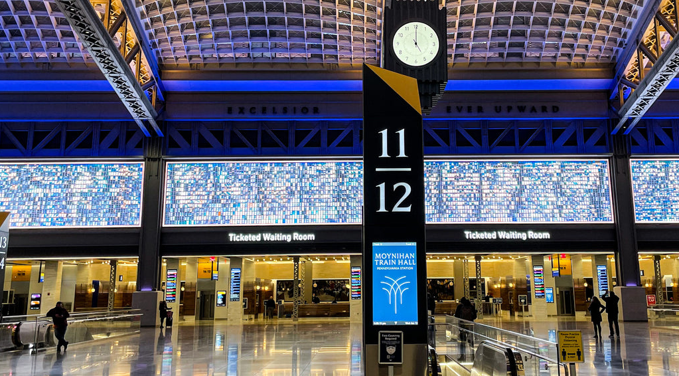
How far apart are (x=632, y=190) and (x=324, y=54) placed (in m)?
19.5

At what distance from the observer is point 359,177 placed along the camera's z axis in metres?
34.0

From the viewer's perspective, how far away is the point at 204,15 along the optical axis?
1197 inches

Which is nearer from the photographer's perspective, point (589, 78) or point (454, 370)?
point (454, 370)

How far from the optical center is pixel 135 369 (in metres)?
13.2

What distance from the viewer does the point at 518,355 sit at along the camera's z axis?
24.5 feet

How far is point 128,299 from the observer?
132 feet

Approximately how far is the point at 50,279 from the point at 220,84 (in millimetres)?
15479

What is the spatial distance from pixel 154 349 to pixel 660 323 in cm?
2293

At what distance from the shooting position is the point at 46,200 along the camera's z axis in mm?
33574

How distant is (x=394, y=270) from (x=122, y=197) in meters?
29.9

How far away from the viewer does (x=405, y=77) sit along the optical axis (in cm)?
738

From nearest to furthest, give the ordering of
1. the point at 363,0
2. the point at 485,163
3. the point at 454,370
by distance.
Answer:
the point at 454,370, the point at 363,0, the point at 485,163

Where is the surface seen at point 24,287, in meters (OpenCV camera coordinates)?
(-19.91, 6.38, 37.49)

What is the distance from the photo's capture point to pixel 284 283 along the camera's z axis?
38943 mm

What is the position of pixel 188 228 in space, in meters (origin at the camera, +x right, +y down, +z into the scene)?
(-8.63, 2.36, 33.35)

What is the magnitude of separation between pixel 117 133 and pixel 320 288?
15804mm

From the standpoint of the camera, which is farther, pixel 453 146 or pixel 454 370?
pixel 453 146

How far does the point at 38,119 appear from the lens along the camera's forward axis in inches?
1321

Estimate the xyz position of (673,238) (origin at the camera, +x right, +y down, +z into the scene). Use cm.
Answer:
(1919, 291, 3162)

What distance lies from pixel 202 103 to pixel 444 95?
14.1m

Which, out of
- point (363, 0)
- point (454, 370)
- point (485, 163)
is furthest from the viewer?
point (485, 163)
